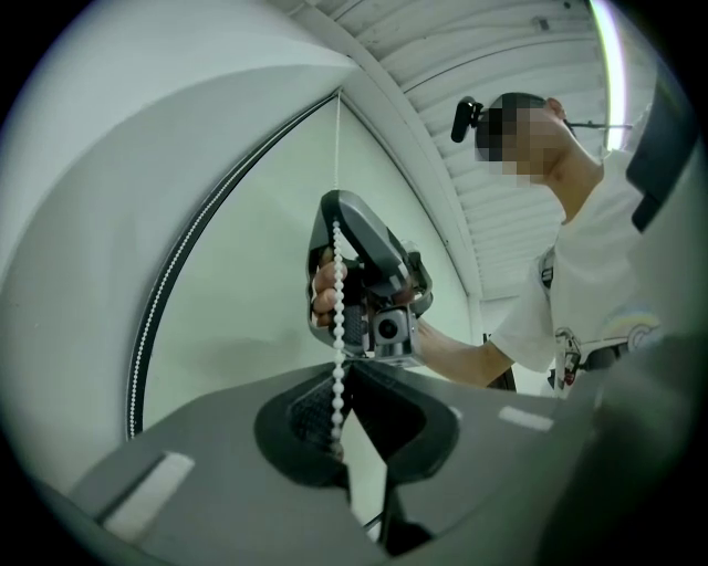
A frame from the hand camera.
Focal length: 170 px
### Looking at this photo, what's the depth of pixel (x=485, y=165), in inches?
40.3 inches.

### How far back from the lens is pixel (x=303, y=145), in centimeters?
41.9 centimeters from the camera.

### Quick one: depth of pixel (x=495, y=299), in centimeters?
I'd say 272.0 centimeters.

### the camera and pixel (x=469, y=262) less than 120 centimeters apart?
No.

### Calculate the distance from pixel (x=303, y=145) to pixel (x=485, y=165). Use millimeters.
About 1526 millimeters apart.

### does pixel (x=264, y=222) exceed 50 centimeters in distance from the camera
No.

